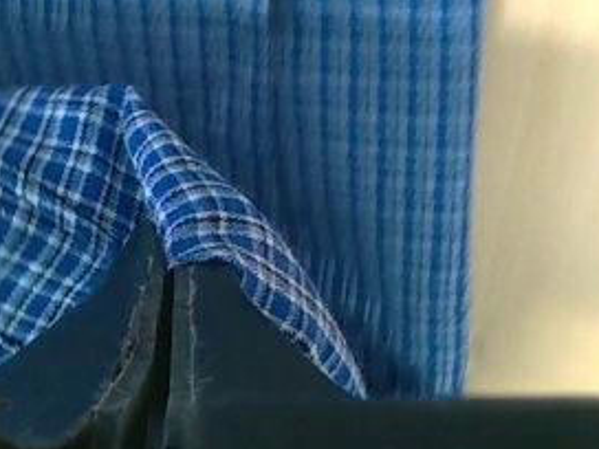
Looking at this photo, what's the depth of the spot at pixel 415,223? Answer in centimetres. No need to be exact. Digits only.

23

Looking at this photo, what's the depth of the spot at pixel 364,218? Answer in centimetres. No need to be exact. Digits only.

23

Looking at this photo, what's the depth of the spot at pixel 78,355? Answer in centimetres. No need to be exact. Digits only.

9

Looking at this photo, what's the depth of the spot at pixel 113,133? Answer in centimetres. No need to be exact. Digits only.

20

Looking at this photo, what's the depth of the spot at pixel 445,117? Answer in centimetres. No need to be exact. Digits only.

22

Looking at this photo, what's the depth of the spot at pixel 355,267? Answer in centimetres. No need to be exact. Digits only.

24

